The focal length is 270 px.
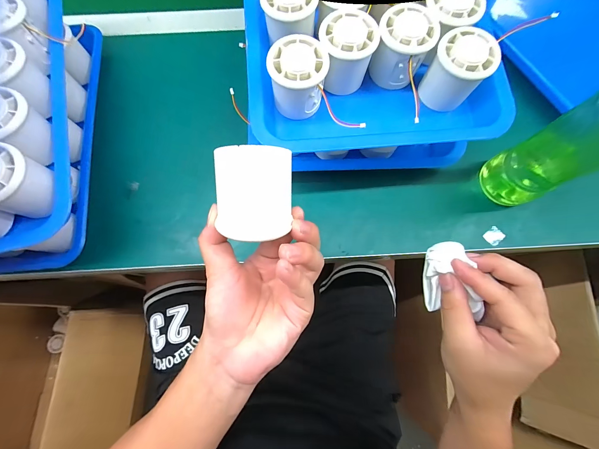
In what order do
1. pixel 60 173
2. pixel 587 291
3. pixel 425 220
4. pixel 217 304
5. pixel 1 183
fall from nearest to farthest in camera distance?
pixel 217 304
pixel 1 183
pixel 60 173
pixel 425 220
pixel 587 291

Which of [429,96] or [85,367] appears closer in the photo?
[429,96]

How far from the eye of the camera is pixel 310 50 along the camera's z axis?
25.4 cm

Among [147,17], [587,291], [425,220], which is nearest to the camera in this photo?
[425,220]

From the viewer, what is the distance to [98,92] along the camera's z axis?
0.369 m

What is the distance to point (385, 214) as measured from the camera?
0.348 m

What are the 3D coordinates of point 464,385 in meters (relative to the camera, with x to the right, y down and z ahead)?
(0.137, 0.134, 0.224)

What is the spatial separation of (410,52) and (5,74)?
1.248 feet

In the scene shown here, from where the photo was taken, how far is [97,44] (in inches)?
14.73

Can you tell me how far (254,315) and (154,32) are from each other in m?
0.454

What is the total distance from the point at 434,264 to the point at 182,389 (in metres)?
0.237

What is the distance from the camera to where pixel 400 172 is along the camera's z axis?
13.89 inches

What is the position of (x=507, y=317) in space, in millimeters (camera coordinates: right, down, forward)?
(155, 69, 201)

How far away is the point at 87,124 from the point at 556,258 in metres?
0.979

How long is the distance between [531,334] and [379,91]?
26.9 centimetres

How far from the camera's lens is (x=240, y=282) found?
0.675ft

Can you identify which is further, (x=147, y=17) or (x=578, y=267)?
(x=578, y=267)

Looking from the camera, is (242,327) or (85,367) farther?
(85,367)

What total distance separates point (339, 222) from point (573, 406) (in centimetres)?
84.7

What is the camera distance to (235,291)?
203mm

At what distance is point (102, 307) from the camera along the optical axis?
2.166 feet

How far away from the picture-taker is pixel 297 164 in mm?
336

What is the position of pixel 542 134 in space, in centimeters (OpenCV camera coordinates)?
(23.8, -8.8, 26.6)
